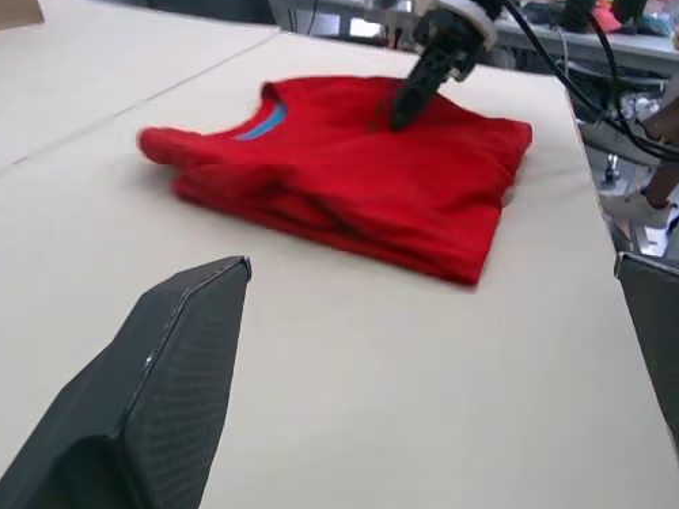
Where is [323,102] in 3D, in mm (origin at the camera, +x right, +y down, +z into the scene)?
(-13, -131, 456)

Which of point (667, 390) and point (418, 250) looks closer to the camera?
point (667, 390)

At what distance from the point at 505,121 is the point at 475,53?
63mm

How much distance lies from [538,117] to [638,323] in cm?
48.2

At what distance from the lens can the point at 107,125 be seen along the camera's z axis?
1.388 ft

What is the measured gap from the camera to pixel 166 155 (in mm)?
346

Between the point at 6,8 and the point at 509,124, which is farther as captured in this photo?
the point at 6,8

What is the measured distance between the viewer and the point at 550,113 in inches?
21.36

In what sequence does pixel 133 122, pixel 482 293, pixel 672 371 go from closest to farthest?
pixel 672 371 → pixel 482 293 → pixel 133 122

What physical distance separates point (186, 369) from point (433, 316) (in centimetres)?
19.8

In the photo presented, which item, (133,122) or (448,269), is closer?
(448,269)

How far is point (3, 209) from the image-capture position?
1.023 feet

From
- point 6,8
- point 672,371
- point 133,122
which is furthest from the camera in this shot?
point 6,8

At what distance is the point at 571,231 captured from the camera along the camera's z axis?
0.342m

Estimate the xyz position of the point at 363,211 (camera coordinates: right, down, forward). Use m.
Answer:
(0.014, -0.025, 0.304)

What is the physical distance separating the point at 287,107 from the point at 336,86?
0.163 feet

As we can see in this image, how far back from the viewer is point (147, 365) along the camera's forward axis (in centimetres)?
6.4

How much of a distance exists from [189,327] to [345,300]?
0.623 ft

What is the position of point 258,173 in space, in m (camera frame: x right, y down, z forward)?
(-0.046, -0.047, 0.311)

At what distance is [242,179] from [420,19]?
21.7 centimetres

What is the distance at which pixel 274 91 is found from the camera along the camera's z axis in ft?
1.571

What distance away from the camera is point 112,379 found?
6.3 cm

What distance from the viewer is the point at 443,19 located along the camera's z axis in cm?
40.2
